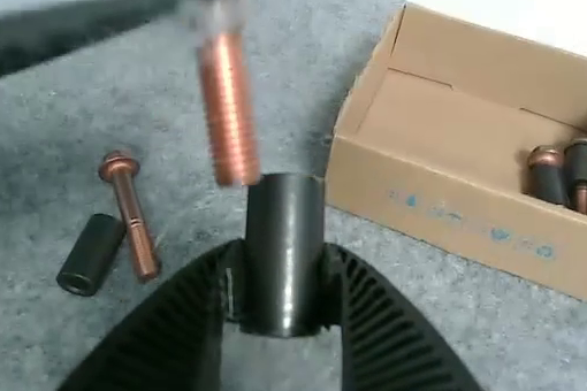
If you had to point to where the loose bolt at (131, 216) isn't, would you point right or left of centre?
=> right
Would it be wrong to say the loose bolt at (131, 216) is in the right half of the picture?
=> yes
